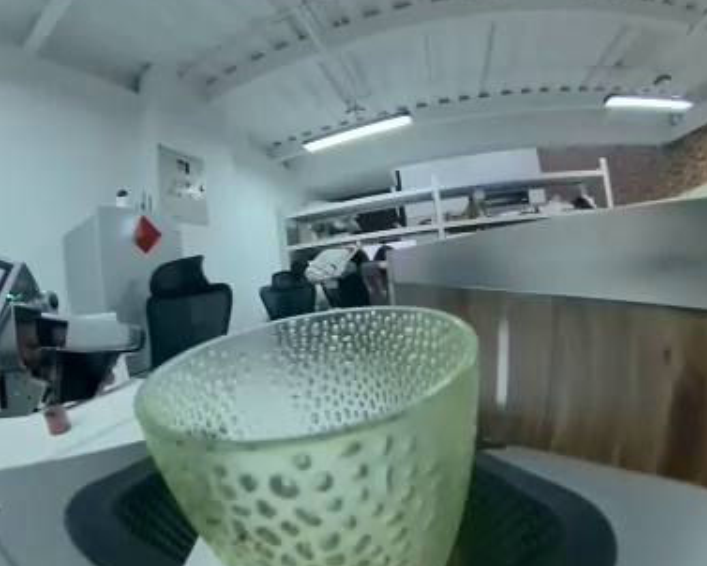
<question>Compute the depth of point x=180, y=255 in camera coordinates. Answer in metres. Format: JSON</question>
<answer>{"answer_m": 1.469}</answer>
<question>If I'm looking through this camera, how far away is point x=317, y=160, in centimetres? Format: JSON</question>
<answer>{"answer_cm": 405.1}</answer>
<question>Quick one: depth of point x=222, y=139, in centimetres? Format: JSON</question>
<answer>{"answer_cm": 237.5}</answer>
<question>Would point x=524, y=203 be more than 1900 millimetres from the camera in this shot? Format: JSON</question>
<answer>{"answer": true}</answer>
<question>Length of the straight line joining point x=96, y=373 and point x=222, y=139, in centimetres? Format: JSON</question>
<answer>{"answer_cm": 279.4}</answer>
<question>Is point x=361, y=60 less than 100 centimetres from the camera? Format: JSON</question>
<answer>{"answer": false}</answer>
